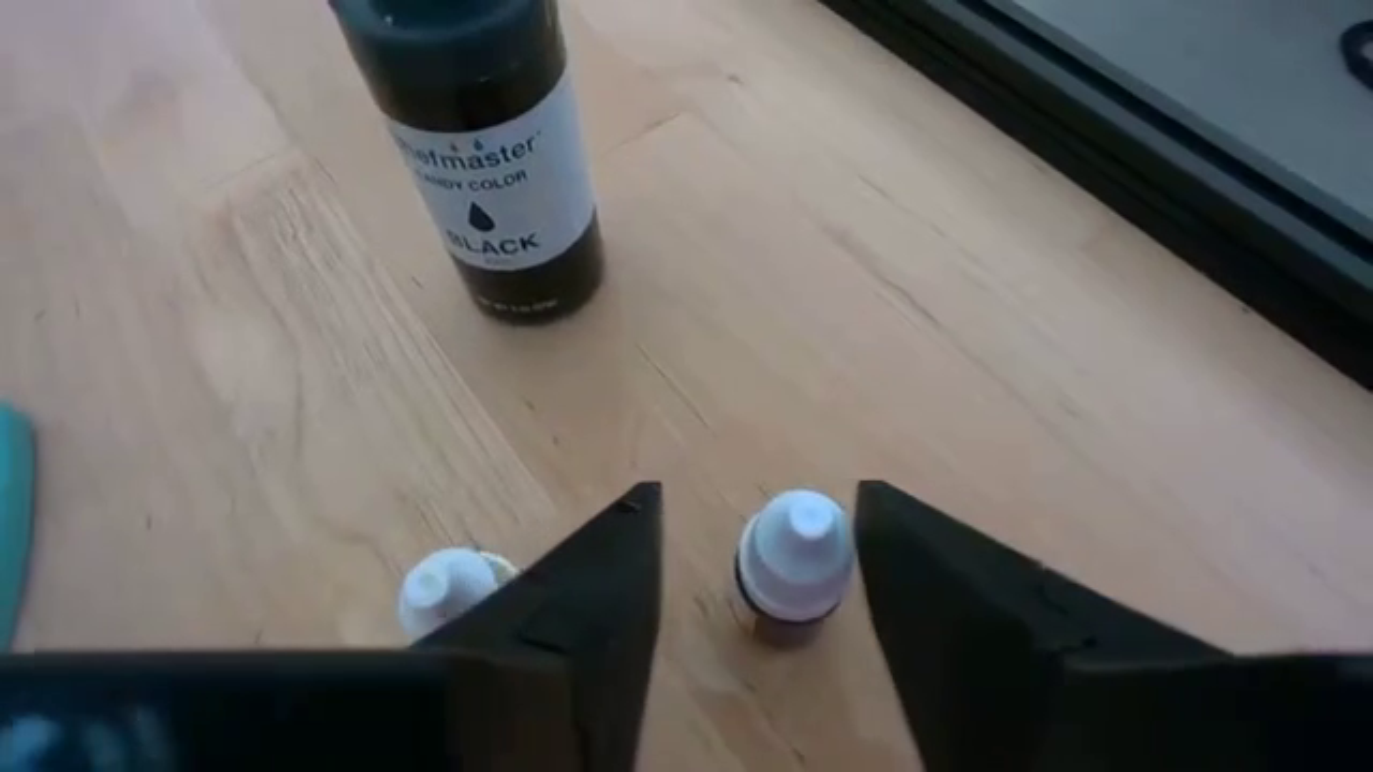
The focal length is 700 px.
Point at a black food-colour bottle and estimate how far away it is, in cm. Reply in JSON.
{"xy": [460, 56], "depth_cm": 10.2}
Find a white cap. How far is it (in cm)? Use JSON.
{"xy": [799, 539], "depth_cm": 9.5}
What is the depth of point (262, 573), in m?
0.138
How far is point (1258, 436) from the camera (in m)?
0.145
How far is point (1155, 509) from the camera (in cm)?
13.9
